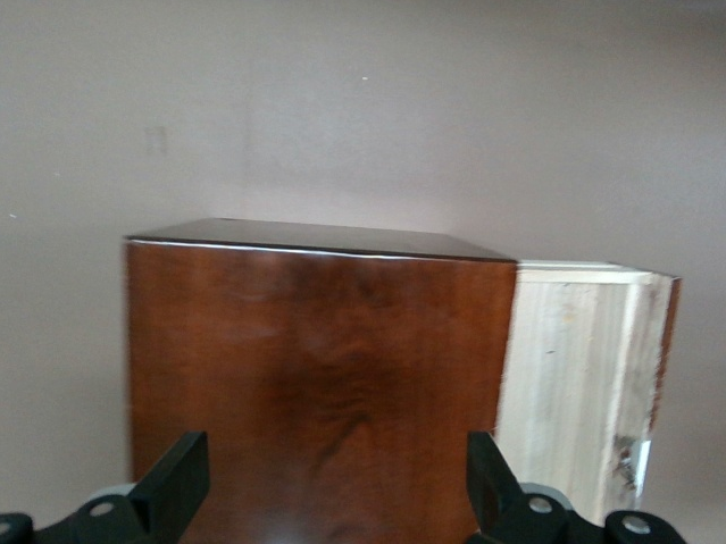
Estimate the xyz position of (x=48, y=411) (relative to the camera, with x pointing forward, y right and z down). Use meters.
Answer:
(0.498, -0.358, 0.159)

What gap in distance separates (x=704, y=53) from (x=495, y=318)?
44.6cm

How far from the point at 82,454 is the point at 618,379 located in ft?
1.90

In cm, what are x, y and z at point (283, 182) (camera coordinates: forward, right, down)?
(47.6, -8.5, -9.7)

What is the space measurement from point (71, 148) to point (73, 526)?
0.46 m

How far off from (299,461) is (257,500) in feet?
0.14

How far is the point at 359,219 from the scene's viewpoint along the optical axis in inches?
19.29

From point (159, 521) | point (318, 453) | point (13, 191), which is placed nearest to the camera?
point (159, 521)

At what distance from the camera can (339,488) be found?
0.31 metres

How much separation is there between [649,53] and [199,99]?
1.618 feet

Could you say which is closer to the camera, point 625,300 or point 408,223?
point 625,300

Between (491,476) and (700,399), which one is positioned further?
(700,399)

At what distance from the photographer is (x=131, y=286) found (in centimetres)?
27.7

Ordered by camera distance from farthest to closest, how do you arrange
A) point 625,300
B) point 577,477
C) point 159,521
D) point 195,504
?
point 577,477 > point 625,300 > point 195,504 > point 159,521

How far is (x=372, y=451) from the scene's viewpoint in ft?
1.02

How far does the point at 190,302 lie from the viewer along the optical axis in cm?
28.2

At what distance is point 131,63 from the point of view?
443 mm

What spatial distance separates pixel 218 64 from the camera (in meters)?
0.45

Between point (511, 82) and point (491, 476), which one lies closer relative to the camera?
point (491, 476)

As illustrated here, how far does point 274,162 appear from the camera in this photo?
0.47m

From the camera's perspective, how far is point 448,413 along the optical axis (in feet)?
1.02

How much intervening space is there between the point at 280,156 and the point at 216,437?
0.29 m

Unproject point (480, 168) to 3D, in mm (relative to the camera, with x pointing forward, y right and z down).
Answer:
(492, 131, -116)
